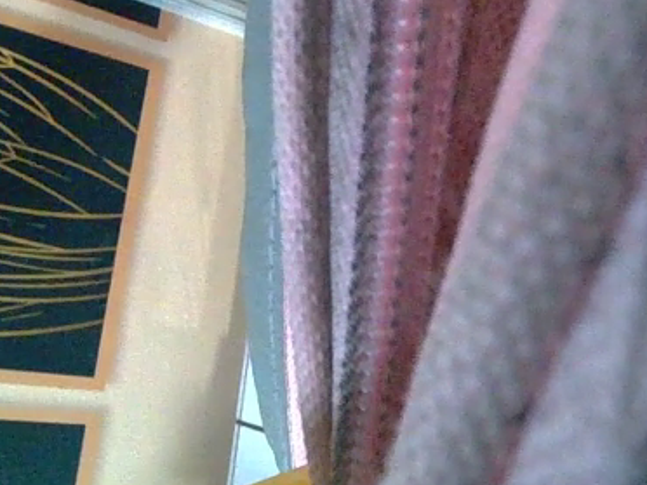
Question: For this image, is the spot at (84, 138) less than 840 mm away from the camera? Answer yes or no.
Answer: yes

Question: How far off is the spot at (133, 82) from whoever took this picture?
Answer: about 694 mm

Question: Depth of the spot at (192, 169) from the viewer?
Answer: about 710 mm

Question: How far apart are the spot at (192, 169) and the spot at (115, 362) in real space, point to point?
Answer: about 204 mm

